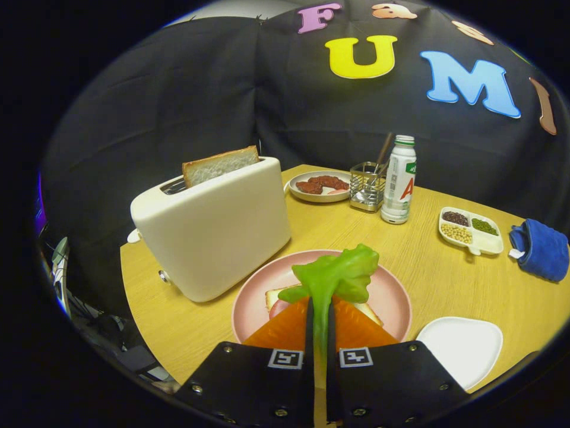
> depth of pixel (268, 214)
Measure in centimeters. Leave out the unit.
28.9
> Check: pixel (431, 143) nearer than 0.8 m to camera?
yes
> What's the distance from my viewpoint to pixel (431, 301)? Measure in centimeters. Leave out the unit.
18.4
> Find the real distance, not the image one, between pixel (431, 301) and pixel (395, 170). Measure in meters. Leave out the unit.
0.271
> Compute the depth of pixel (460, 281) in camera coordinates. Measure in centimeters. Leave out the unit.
19.2
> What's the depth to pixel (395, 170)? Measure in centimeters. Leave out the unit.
31.5
